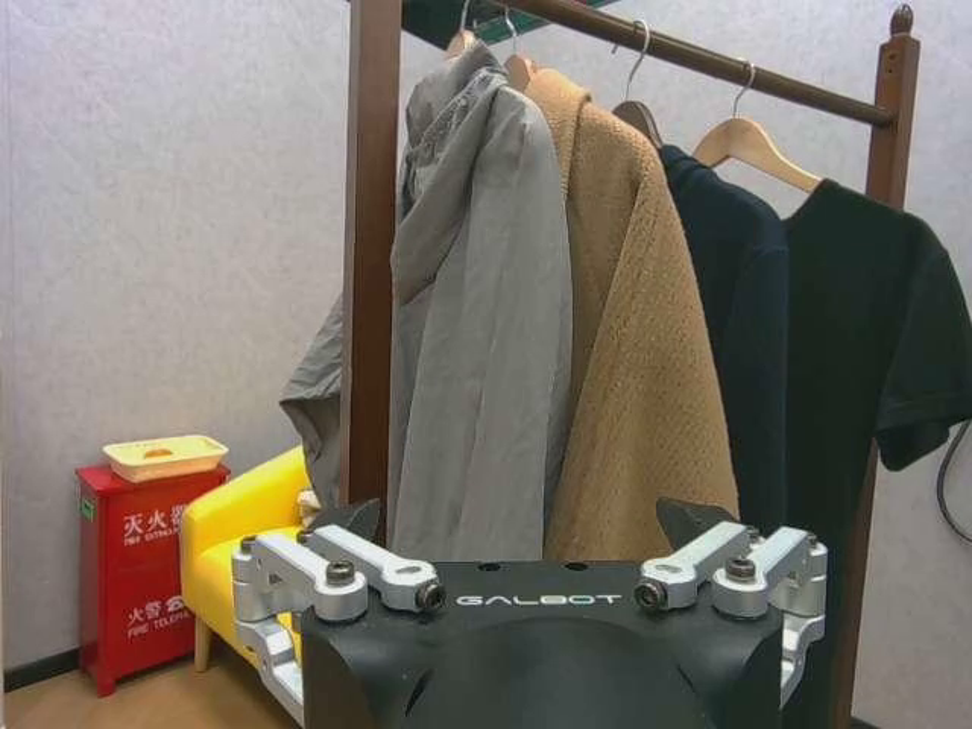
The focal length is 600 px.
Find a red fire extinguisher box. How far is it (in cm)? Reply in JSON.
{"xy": [137, 621], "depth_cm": 166.7}
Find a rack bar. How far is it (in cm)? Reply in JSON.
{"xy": [714, 67], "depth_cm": 68.6}
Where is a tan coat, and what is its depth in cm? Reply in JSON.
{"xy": [649, 439], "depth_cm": 38.9}
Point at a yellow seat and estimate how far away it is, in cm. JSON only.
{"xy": [258, 501], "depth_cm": 179.6}
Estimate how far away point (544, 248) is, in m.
0.357
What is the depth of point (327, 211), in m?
2.189
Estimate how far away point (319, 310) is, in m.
2.198
